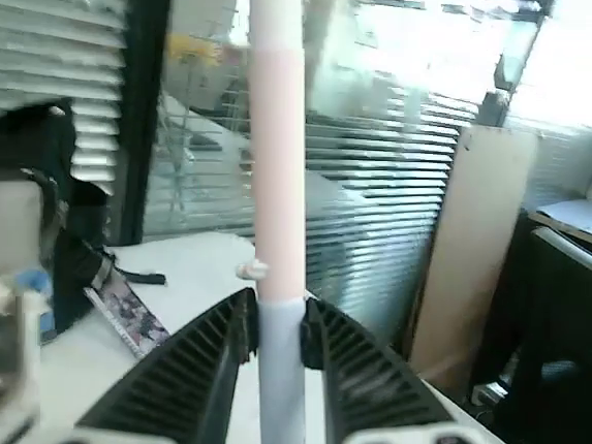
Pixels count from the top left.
Prompt: Report the depth value at the spot at pixel <58, 240>. Use meters. Leave out the unit.
Response: 0.438

Prompt: What's the length of the vector from the spot at pixel <480, 147> to the spot at pixel <462, 369>? Use meters. Leave out the unit.
Response: 0.655

Prompt: Between the spot at pixel <480, 147> and the spot at pixel <556, 228>, how much farther out is the latter? Use meters. Leave out the unit.
Response: 0.255

Prompt: Looking at this photo, what's the depth of the spot at pixel <499, 302>? Use meters. Leave out the unit.
Response: 1.338

Prompt: I want to know how far the spot at pixel <33, 134> is from the camera. Use meters. Leave out the unit.
Response: 0.413

Prompt: The spot at pixel <478, 71> is how far from the camera? Use meters. Leave out the unit.
Response: 1.013

Prompt: Please compute the straight-line distance between the spot at pixel <58, 240> and the spot at pixel <33, 134>. Use meters. Leave out the unit.
Response: 0.097

